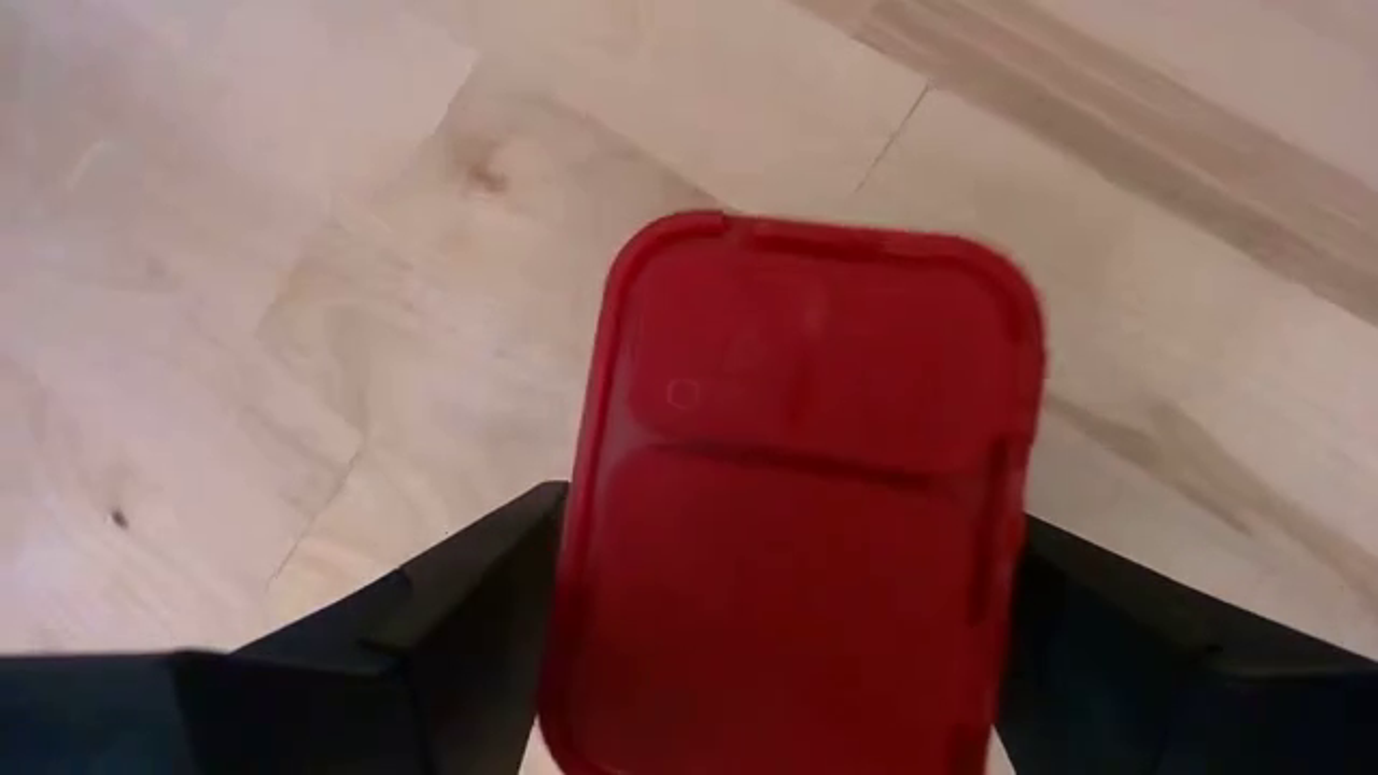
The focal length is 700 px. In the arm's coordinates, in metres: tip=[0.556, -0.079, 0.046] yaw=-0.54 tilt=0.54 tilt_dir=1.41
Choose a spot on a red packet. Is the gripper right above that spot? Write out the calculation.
Red packet: at (797, 496)
Going straight down, the gripper lands at: (759, 515)
Gap right in the picture ~ 0.009 m
Gap up in the picture ~ 0.003 m
Picture right, in the arm's axes = (cos(yaw), sin(yaw)) = (cos(-0.54), sin(-0.54)) = (0.858, -0.514)
Picture up, in the arm's axes = (-sin(yaw), cos(yaw)) = (0.514, 0.858)
Move = gap right * picture right + gap up * picture up = 0.009 * (0.858, -0.514) + 0.003 * (0.514, 0.858) = (0.009, -0.002) m
Target = tip + move = (0.556, -0.079) + (0.009, -0.002) = (0.565, -0.081) m
Distance to move = sqrt(0.009**2 + (-0.002)**2) = 0.009 m
Lined up (within 0.02 m)? 0.009 < 0.02, so yes
